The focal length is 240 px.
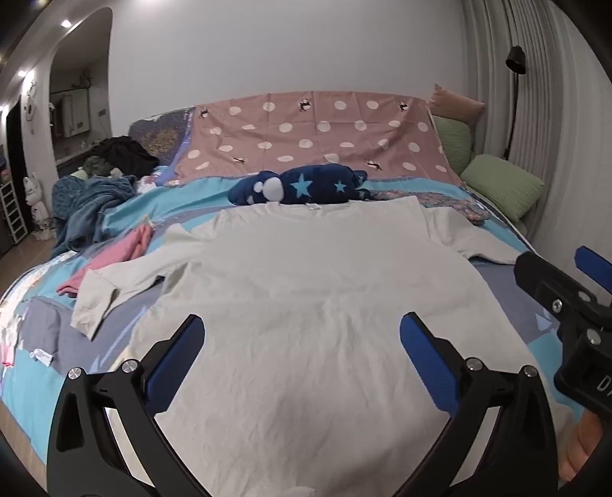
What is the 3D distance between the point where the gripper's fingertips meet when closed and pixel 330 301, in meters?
0.13

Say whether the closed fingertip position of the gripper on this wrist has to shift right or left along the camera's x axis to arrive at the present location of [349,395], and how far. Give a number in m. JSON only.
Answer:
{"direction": "right", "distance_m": 0.037}

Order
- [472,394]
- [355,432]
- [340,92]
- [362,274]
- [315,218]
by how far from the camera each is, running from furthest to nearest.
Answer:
[340,92] → [315,218] → [362,274] → [355,432] → [472,394]

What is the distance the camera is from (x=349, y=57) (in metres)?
1.09

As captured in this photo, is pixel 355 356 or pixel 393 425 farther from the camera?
pixel 355 356

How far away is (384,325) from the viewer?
22.5cm

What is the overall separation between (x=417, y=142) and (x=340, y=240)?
3.641 ft

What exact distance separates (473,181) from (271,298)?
4.448 feet

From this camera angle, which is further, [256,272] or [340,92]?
[340,92]

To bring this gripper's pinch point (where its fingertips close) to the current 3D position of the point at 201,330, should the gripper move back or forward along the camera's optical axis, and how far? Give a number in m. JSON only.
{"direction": "back", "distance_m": 0.028}

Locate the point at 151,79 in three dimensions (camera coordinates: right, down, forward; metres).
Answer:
(-1.061, -1.179, 1.057)

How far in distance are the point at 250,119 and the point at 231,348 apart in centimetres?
125.4

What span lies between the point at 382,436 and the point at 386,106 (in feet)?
4.84

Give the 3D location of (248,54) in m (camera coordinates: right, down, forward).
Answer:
(-0.341, -1.197, 1.057)

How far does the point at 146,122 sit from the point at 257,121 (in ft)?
2.58

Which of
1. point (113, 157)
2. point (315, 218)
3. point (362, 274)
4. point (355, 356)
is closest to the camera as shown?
point (355, 356)

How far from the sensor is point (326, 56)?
3.550 feet

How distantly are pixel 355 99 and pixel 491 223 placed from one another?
1.06 meters

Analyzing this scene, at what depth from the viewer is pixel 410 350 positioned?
0.309ft

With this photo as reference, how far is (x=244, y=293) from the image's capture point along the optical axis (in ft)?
0.87

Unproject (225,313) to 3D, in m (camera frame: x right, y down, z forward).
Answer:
(-0.085, 0.070, 0.239)

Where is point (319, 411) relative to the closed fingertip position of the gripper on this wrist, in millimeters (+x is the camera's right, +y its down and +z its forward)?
(13, 92, 20)

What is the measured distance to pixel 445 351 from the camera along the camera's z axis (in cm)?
7.2

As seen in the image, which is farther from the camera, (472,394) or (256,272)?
(256,272)

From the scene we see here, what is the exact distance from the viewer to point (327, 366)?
0.614 feet

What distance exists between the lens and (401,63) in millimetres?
1087

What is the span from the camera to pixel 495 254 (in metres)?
0.33
